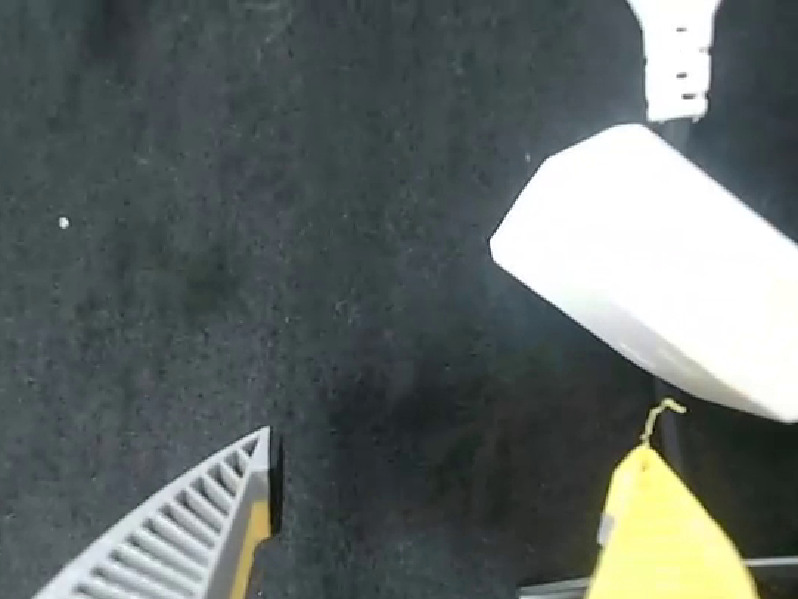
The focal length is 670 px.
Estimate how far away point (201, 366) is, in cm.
14.2
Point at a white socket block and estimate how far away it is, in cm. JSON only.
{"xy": [657, 275], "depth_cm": 9.9}
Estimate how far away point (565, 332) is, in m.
0.128
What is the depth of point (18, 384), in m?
0.150
